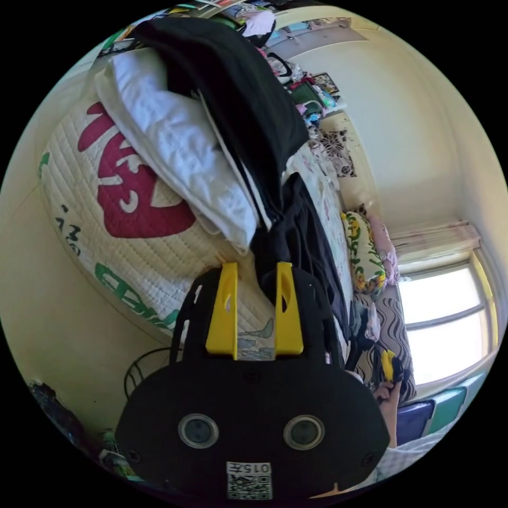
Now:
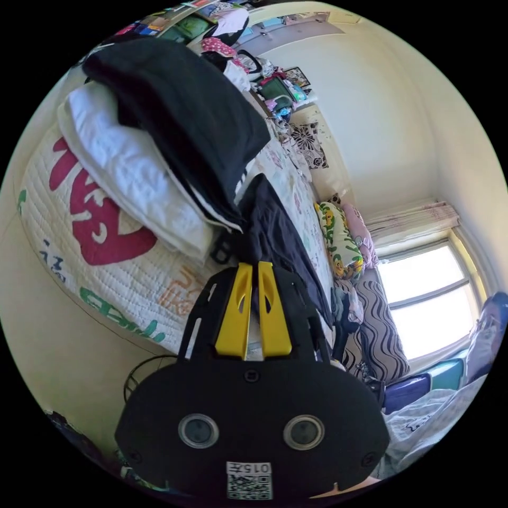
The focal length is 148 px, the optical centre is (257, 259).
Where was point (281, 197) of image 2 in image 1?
[313, 199]
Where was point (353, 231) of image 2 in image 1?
[378, 244]
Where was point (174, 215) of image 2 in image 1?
[220, 192]
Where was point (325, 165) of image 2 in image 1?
[353, 174]
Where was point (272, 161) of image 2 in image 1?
[304, 164]
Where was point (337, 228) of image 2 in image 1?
[362, 239]
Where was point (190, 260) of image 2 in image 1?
[230, 246]
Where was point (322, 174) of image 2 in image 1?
[349, 183]
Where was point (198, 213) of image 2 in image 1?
[246, 194]
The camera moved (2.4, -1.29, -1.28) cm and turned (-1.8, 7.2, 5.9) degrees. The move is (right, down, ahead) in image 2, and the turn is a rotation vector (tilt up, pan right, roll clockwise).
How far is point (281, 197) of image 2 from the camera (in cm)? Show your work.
In image 1: (313, 199)
Lens distortion: too large to triangulate
Depth by eye: about 49.8 cm
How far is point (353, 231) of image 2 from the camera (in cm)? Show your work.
In image 1: (378, 244)
Lens distortion: too large to triangulate
Depth by eye: about 129.0 cm
